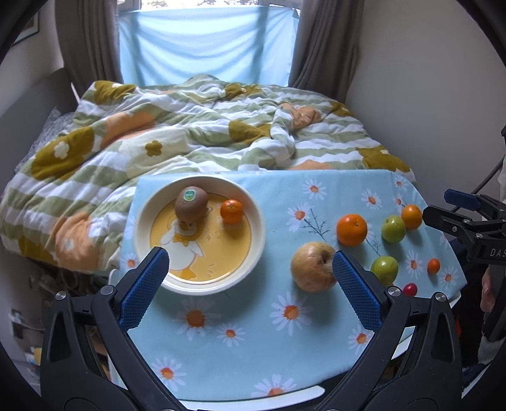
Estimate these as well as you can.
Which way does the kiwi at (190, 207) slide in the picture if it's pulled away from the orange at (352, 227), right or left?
left
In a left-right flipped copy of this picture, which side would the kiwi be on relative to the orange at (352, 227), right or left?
right
